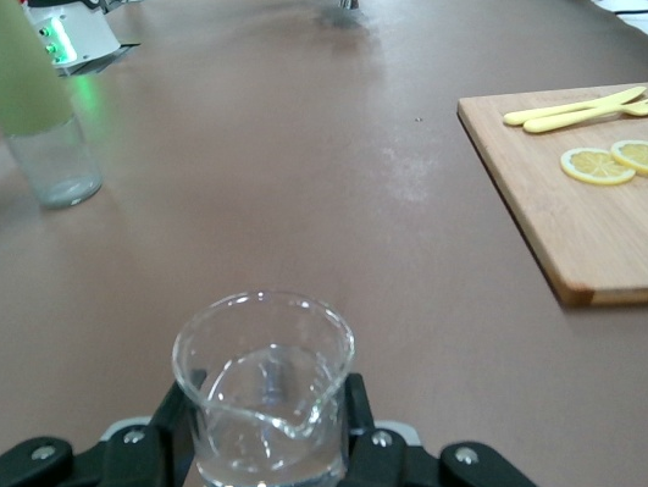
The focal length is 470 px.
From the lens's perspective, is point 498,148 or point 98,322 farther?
point 498,148

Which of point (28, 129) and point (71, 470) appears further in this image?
point (28, 129)

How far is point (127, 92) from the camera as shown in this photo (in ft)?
2.488

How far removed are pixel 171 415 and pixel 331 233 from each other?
0.943ft

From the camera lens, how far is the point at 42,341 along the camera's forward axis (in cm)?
33.7

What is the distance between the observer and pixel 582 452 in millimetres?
247

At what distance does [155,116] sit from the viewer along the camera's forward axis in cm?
65.8

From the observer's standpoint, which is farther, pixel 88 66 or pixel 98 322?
pixel 88 66

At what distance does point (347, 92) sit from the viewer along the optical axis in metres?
0.660

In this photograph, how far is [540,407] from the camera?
0.268 m

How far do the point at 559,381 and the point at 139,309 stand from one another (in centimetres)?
28.8

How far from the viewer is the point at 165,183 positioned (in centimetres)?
50.5

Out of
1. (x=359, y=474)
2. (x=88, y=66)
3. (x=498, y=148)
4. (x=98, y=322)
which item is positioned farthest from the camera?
(x=88, y=66)

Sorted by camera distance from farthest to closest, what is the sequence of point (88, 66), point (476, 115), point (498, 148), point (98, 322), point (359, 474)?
1. point (88, 66)
2. point (476, 115)
3. point (498, 148)
4. point (98, 322)
5. point (359, 474)

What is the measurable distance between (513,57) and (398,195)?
1.352 feet

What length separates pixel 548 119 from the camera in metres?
0.484

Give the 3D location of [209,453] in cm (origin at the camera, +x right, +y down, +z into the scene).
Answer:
(-3.5, 6.4, 14.4)

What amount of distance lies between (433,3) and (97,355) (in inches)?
39.98

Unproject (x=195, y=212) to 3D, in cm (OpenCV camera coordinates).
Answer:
(-12.4, -3.0, 45.3)

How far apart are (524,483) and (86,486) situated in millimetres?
95

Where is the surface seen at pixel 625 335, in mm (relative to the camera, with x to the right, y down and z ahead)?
(187, 57, 301)

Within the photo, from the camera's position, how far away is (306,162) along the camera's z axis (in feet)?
1.674

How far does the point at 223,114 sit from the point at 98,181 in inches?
8.10
